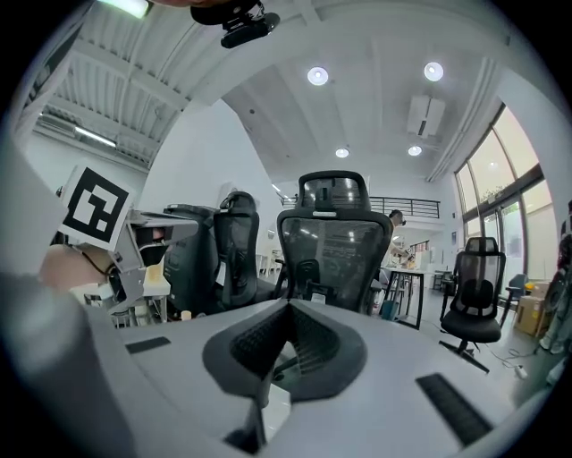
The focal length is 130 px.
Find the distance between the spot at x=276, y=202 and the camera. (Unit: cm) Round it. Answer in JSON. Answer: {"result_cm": 423}
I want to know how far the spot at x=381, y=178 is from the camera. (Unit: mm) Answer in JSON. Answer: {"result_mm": 5126}
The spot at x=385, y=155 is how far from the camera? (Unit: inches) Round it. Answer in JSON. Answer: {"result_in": 174}
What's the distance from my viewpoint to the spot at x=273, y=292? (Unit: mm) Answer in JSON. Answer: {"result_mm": 975}
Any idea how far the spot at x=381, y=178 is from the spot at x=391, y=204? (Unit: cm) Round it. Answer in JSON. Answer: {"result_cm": 125}
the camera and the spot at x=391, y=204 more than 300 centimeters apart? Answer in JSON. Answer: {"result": true}
